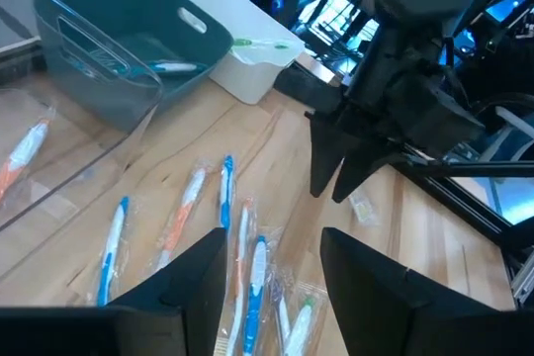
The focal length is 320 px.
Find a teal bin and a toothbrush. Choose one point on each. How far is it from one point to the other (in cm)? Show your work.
Teal bin: pixel (124, 58), depth ~ 26.8 cm
Toothbrush: pixel (108, 263), depth ~ 25.5 cm
Gap across the image ~ 16.9 cm
Depth gap = 26.8 - 25.5 = 1.3 cm
Total distance = sqrt(gap across the image**2 + depth gap**2) = sqrt(16.9**2 + 1.3**2) = 16.9 cm
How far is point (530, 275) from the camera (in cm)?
52.5
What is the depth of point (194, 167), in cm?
36.7
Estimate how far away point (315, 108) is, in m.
0.25
